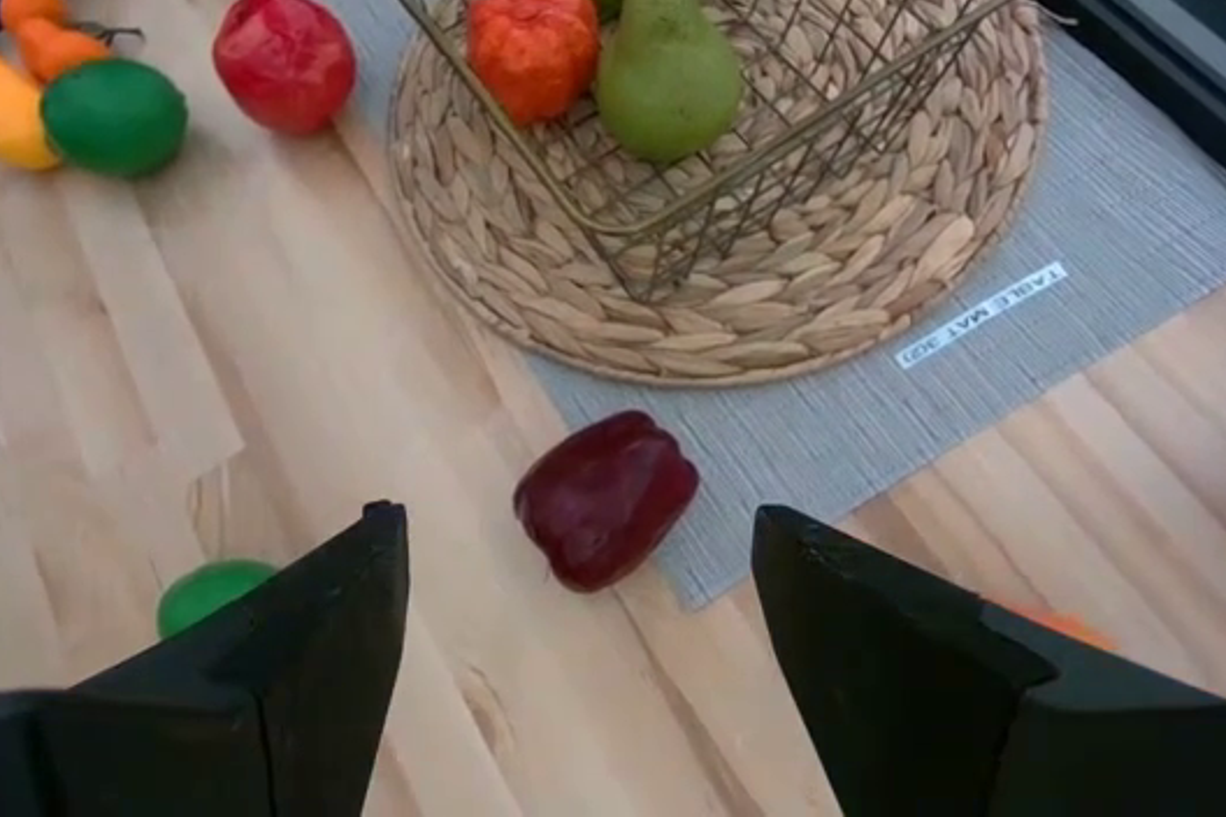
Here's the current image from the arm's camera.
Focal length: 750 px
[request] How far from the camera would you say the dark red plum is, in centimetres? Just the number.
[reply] 32.9
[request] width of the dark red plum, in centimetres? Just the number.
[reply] 7.7
